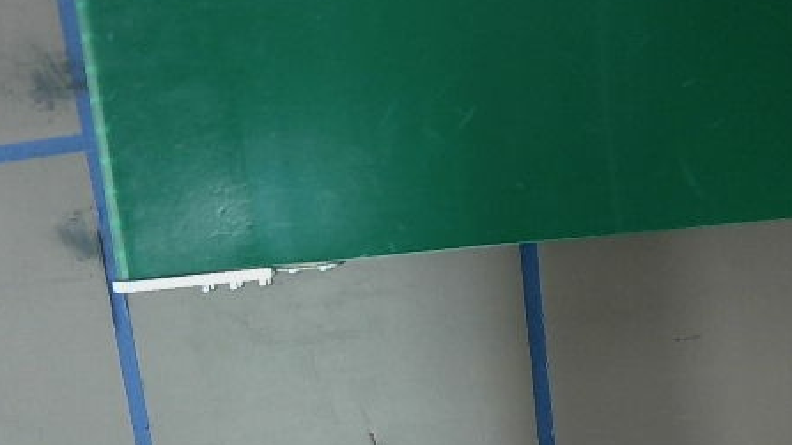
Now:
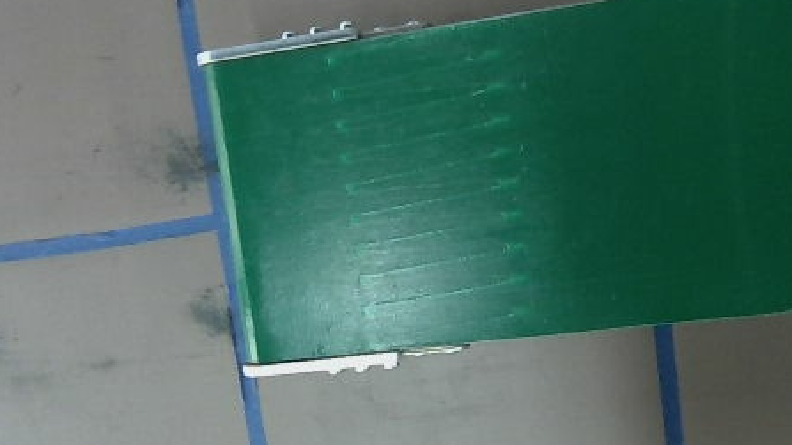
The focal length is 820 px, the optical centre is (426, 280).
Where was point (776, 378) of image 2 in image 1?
[632, 301]
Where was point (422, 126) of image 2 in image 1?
[296, 42]
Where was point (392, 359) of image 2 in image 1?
[266, 274]
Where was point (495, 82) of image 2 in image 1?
[368, 1]
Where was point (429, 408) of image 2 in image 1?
[305, 332]
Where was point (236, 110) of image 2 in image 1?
[104, 19]
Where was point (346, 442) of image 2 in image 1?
[221, 367]
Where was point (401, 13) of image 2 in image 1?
out of view
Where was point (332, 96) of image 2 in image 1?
[204, 8]
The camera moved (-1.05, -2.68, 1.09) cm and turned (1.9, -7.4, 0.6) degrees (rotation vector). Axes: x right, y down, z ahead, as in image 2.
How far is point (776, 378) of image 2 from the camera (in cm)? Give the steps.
Match in image 1: (632, 301)
Lens distortion: small
Without the rotation = (632, 301) rotated by (-1.9, 7.4, -0.6) degrees = (750, 327)
Disparity in y = 327 − 378 = -51 px
Pixels from centre = 327 − 280 = 47 px
Depth = (focal length × move down − pixels from centre × move ahead) ÷ disparity = (820 × (-2.68) − 47 × 1.09) ÷ (-51) = (-2197.6 − 51.23) ÷ (-51) = -2248.83 ÷ (-51) = 44.1 cm
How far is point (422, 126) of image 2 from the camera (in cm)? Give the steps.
Match in image 1: (296, 42)
Lens distortion: small
Without the rotation = (296, 42) rotated by (-1.9, 7.4, -0.6) degrees = (401, 75)
Disparity in y = 75 − 126 = -51 px
Pixels from centre = 75 − 280 = -205 px
Depth = (focal length × move down − pixels from centre × move ahead) ÷ disparity = (820 × (-2.68) − (-205) × 1.09) ÷ (-51) = (-2197.6 − (-223.45)) ÷ (-51) = -1974.15 ÷ (-51) = 38.7 cm
